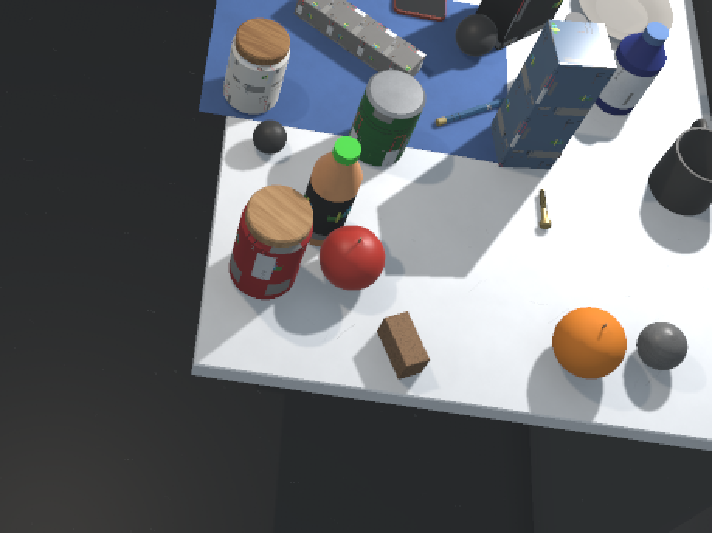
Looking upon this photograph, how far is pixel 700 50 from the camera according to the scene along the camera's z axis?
1.645 meters

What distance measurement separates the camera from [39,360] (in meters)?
1.958

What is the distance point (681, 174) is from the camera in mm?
1428

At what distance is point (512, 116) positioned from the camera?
4.624ft

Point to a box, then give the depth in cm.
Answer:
[402,344], 124.9 cm

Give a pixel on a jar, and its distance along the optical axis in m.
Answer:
(256, 65), 1.325 m

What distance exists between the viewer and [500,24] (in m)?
1.525

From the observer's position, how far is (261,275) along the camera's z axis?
1.224m

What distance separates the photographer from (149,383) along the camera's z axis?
1.986 m

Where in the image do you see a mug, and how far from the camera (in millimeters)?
[701,158], 1500 millimeters

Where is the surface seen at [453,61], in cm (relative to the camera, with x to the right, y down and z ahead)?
(13.4, -28.2, 152.8)

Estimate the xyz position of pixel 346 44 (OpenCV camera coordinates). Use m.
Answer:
(-0.013, -0.300, 1.486)

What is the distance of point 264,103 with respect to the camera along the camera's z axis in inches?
54.57

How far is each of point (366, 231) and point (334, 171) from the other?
3.75 inches
